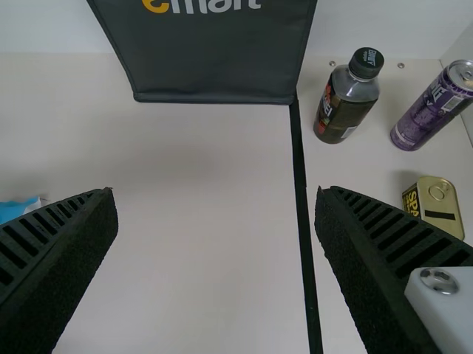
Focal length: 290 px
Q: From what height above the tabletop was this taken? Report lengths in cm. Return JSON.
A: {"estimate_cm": 43.7}
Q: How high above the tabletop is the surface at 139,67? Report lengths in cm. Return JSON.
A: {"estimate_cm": 8.0}
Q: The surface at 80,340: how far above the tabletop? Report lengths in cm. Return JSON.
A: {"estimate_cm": 0.0}
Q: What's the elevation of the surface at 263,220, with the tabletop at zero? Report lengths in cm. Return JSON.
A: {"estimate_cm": 0.0}
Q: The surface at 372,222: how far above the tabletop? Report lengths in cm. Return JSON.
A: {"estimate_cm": 35.2}
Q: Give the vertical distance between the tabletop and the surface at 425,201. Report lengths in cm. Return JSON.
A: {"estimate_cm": 4.8}
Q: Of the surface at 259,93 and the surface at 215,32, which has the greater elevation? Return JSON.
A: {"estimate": "surface at 215,32"}
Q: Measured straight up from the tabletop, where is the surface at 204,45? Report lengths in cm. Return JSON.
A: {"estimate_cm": 12.7}
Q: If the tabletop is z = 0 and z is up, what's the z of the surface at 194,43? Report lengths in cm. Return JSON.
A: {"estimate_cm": 13.1}
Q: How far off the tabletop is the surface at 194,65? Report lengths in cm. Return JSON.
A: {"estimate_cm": 8.7}
